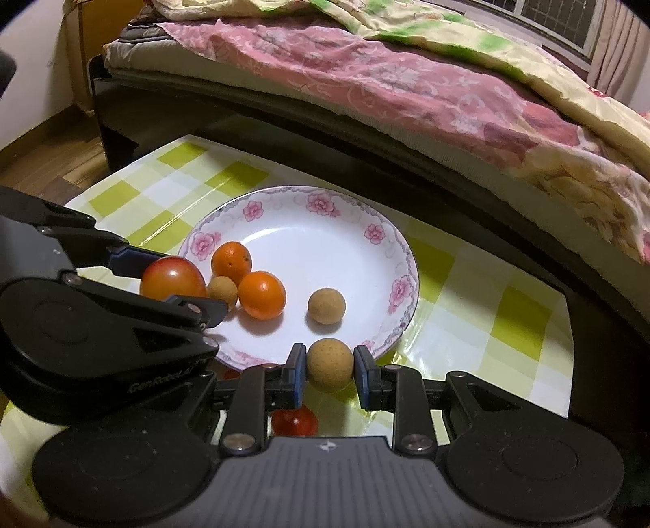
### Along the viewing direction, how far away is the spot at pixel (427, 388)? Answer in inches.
3.6 inches

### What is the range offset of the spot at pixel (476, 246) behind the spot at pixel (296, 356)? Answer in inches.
5.6 inches

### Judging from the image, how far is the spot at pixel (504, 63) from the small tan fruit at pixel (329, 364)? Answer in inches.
11.7 inches

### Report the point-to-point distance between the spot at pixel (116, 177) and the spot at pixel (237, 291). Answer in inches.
11.5 inches

